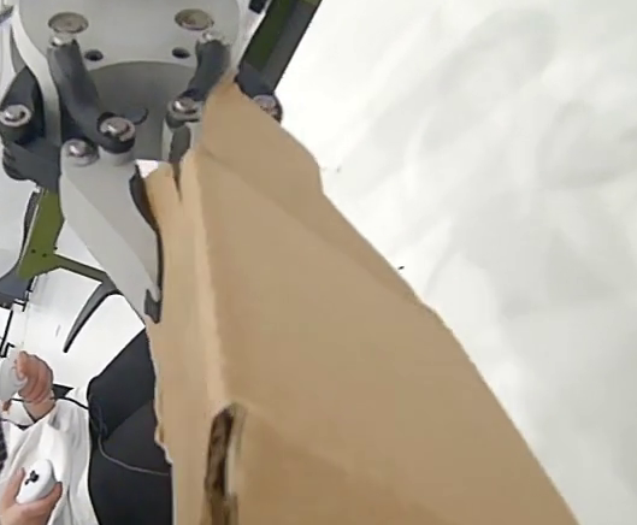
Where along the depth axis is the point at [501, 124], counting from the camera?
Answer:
About 0.347m.
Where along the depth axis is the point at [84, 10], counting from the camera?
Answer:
About 0.175m.
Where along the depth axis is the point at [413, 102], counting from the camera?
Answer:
About 0.420m.
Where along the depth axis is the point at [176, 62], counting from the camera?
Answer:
About 0.172m.
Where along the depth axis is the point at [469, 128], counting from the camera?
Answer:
About 0.367m.
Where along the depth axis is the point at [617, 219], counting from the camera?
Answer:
About 0.273m.
